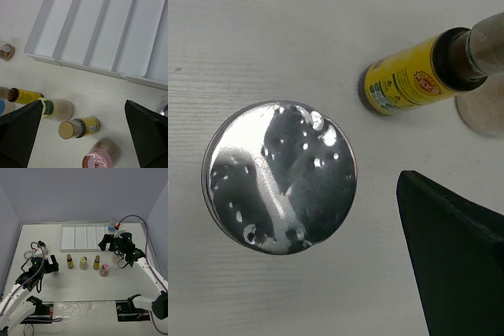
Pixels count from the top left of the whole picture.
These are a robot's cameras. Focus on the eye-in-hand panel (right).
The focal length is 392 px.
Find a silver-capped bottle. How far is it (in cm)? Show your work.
Location: (279, 177)
Endpoints: (202, 178), (356, 178)
Apparent span = 356 - 202 = 154 px
True span: about 5.6 cm
Distance = focal length * true span / apparent span = 392 * 5.6 / 154 = 14.3 cm
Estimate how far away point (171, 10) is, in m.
0.278
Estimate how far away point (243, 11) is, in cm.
29.1
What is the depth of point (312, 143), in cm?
14.3
